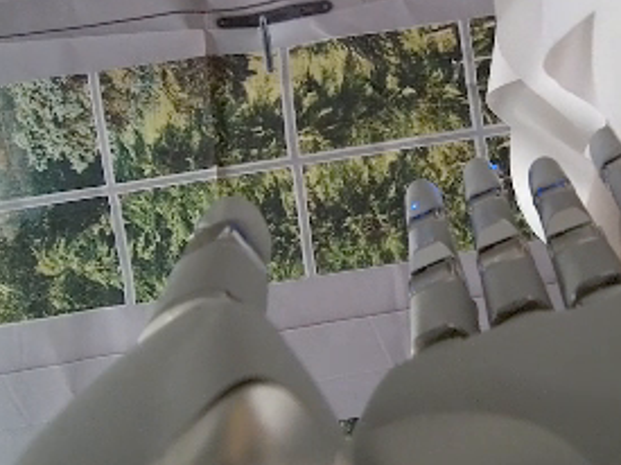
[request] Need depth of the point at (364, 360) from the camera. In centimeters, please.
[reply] 56.6 cm
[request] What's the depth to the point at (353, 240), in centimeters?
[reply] 55.4 cm
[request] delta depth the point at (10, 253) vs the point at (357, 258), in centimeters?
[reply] 9.5 cm
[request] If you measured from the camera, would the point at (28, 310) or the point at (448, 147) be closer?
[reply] The point at (448, 147)
